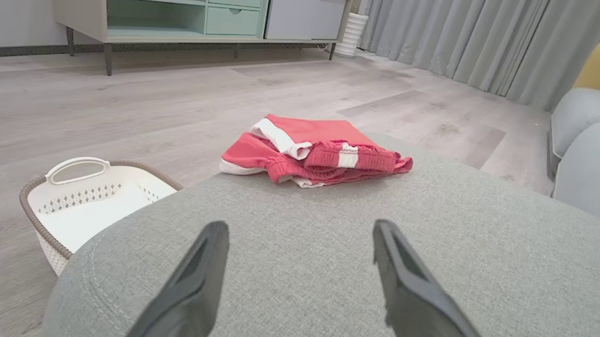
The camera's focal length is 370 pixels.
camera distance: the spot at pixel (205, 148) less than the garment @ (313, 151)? no
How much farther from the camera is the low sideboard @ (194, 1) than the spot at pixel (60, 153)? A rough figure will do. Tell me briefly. About 0.9 m.
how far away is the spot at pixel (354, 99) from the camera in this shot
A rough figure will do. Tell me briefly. 2.2 m.
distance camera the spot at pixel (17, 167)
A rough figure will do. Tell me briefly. 0.9 m from the camera.
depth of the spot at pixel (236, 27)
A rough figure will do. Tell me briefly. Maybe 2.1 m.
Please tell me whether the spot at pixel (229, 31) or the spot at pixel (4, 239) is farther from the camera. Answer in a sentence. That's the spot at pixel (229, 31).
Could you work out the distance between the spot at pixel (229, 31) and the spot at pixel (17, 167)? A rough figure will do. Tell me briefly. 1.4 m or so.
